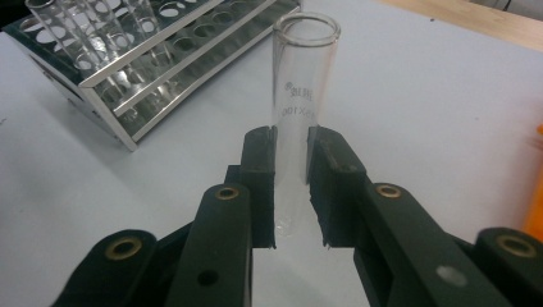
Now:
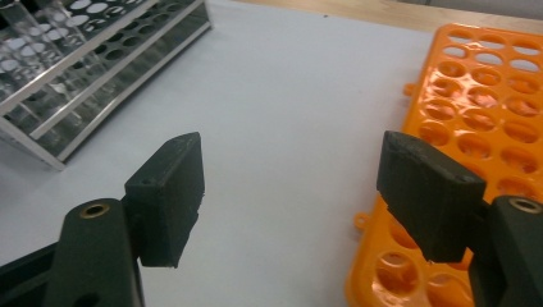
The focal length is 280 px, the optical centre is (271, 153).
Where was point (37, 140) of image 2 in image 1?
[119, 117]
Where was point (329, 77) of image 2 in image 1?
[438, 94]
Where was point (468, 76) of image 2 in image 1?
out of view
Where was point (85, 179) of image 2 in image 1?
[157, 167]
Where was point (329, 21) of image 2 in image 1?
[437, 26]
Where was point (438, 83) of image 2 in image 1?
out of view
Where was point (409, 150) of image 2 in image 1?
on the gripper
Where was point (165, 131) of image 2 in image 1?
[247, 126]
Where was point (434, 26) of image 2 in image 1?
out of view
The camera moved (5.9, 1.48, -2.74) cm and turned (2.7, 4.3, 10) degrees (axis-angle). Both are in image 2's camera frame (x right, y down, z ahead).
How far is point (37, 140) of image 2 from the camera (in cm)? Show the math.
Match in image 1: (119, 117)
Lens distortion: small
With the camera's turn undone = (119, 117) rotated by (-2.7, -4.3, -10) degrees = (88, 159)
Disparity in x = 88 − 37 = 51 px
Pixels from centre = 88 − 271 = -183 px
Depth = (focal length × move right − pixels from centre × move ahead) / disparity = (280 × 5.9 − (-183) × (-2.74)) / 51 = (1652 − 501.42) / 51 = 1150.58 / 51 = 22.6 cm
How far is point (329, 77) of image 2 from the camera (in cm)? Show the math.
Match in image 1: (438, 94)
Lens distortion: small
With the camera's turn undone = (438, 94) rotated by (-2.7, -4.3, -10) degrees = (398, 85)
Disparity in x = 398 − 329 = 69 px
Pixels from centre = 398 − 271 = 127 px
Depth = (focal length × move right − pixels from centre × move ahead) / disparity = (280 × 5.9 − 127 × (-2.74)) / 69 = (1652 − (-347.98)) / 69 = 1999.98 / 69 = 29.0 cm
